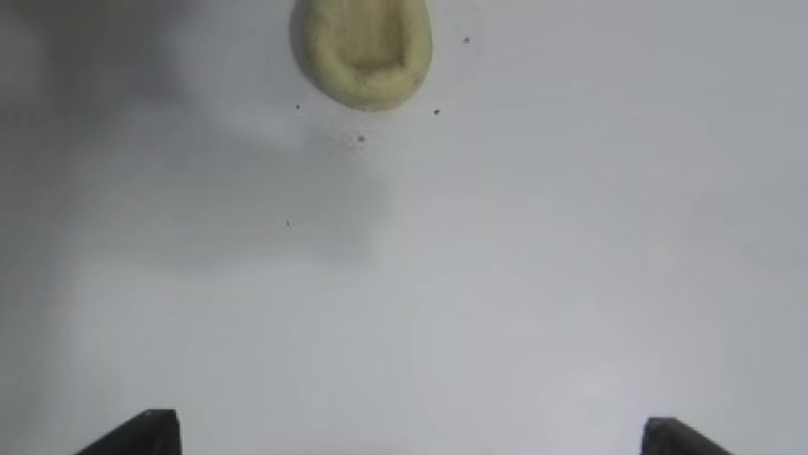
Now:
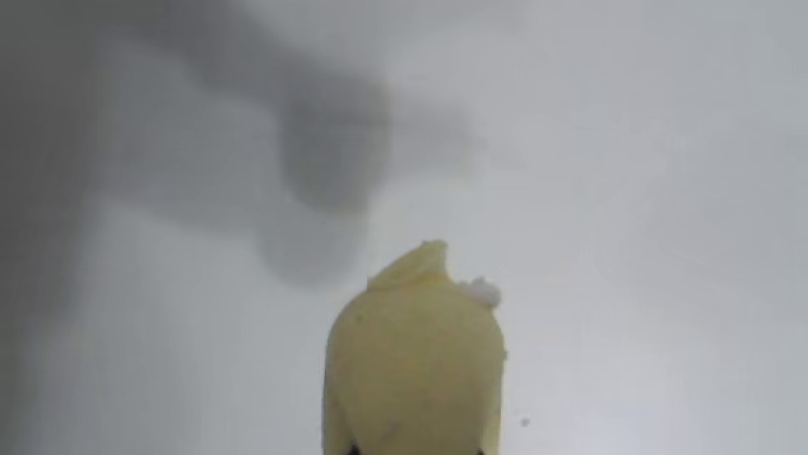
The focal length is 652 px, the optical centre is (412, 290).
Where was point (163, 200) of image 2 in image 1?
out of view
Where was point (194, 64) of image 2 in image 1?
out of view
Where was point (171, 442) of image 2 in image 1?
[168, 66]
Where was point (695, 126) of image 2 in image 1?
out of view
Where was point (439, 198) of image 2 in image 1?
out of view
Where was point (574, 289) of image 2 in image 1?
out of view
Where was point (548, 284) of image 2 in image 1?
out of view
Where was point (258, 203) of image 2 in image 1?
out of view
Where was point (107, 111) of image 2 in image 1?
out of view
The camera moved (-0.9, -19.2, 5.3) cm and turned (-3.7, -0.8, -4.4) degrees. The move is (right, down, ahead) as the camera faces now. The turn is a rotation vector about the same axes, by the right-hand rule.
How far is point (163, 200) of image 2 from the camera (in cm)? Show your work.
Match in image 1: out of view, so can't triangulate
Depth: about 24.4 cm
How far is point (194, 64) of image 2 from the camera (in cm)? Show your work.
Match in image 1: out of view, so can't triangulate
Depth: about 23.9 cm
